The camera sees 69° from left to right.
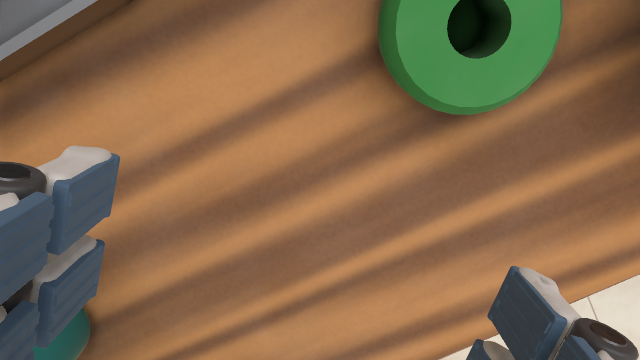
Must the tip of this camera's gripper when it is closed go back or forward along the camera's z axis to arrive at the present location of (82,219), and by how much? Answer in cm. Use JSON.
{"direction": "back", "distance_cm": 2.6}

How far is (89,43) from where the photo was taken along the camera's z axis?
24.2cm

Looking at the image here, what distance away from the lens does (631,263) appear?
28.5cm

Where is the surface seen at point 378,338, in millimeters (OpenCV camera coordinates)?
(37, 101, 300)

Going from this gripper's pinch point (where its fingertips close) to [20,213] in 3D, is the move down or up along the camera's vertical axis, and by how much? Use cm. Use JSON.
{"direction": "up", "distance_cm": 2.4}

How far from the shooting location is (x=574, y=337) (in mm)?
112

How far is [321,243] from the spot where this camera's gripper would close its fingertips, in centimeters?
13.3

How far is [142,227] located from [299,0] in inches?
6.13

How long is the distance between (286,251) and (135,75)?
129 mm

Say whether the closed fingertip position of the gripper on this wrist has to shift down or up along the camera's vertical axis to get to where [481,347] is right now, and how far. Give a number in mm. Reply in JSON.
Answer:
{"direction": "down", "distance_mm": 22}

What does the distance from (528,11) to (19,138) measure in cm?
26.6

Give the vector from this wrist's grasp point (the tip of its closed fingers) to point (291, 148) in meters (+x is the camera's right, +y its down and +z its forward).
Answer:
(-0.010, -0.048, 0.114)

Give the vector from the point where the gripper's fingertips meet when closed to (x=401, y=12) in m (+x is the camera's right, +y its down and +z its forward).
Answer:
(0.041, -0.104, 0.057)

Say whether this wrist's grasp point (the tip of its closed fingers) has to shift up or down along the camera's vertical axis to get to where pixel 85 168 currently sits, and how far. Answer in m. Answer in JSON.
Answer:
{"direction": "up", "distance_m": 0.034}

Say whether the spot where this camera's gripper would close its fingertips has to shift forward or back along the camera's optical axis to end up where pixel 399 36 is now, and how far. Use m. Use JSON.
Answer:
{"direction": "forward", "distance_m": 0.061}

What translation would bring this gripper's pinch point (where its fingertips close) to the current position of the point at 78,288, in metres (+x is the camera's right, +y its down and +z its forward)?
(-0.061, -0.001, -0.016)

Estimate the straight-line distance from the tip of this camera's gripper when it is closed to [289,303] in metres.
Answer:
0.153

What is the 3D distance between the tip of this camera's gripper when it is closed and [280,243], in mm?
134

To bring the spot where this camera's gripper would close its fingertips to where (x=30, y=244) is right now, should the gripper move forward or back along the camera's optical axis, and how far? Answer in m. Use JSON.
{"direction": "back", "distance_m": 0.050}

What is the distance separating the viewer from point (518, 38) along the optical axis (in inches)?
8.12
